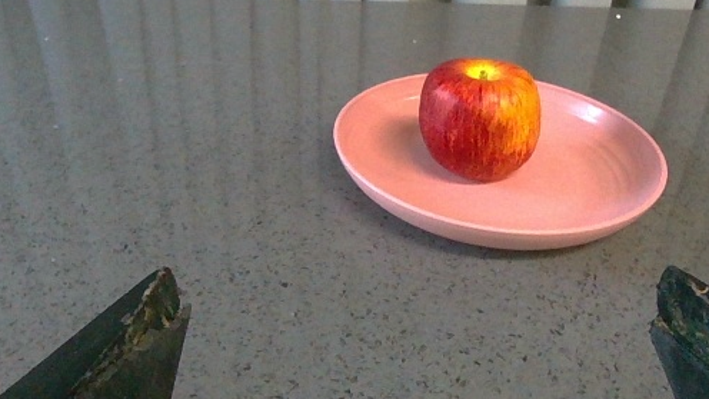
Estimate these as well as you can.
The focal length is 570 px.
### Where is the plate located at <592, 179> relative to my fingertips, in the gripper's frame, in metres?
right: 0.133; down: 0.115; forward: 0.212

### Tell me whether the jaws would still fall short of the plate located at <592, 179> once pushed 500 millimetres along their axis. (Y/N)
N

